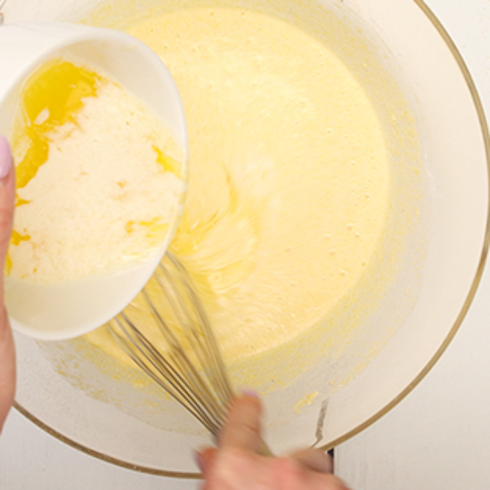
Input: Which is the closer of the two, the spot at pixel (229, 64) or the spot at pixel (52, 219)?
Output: the spot at pixel (52, 219)
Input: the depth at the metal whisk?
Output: approximately 43.6 centimetres
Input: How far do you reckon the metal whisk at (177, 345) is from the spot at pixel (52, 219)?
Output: approximately 13.4 centimetres
